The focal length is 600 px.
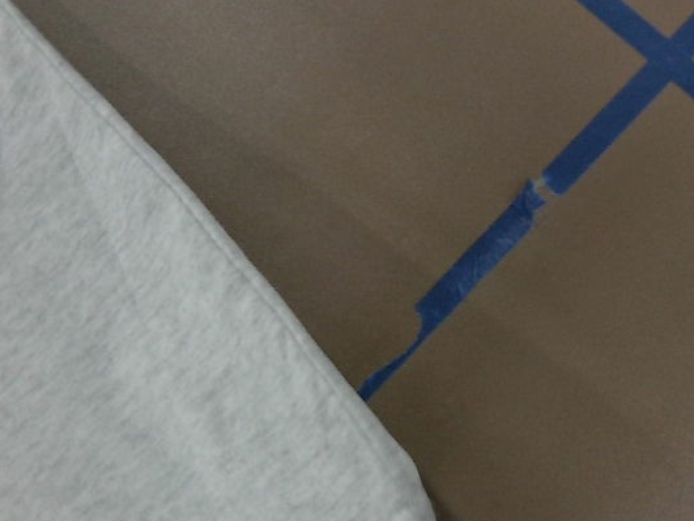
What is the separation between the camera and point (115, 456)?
0.198m

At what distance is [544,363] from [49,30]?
207mm

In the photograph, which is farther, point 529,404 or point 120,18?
point 120,18

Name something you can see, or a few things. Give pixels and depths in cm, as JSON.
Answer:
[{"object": "T-shirt", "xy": [101, 338], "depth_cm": 20.3}]

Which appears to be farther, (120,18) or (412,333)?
(120,18)

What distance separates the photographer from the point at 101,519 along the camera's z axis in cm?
19.6

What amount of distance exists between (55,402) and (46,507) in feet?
0.109

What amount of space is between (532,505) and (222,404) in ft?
0.333

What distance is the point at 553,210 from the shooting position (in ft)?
0.642

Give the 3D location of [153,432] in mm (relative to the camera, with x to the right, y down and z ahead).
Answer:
(-62, 55, 196)

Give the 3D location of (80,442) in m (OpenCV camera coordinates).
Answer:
(-0.087, 0.060, 0.200)

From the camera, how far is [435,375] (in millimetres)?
194

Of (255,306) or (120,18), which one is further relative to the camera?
(120,18)

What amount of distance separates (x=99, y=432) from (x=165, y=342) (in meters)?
0.037

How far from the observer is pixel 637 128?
19.6cm

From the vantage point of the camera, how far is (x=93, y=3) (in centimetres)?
21.8

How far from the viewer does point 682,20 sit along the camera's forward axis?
19.8 cm

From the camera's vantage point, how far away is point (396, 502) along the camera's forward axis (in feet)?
0.543
